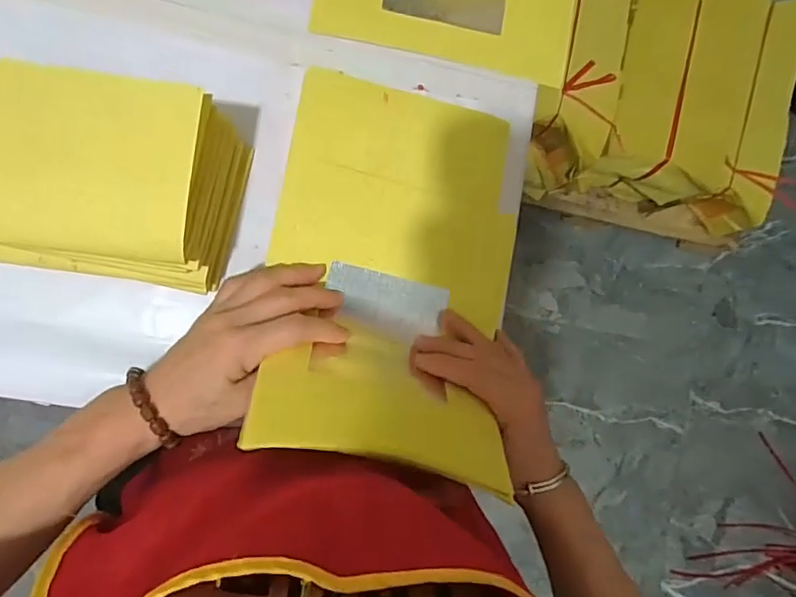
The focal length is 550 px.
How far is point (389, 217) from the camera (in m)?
0.297
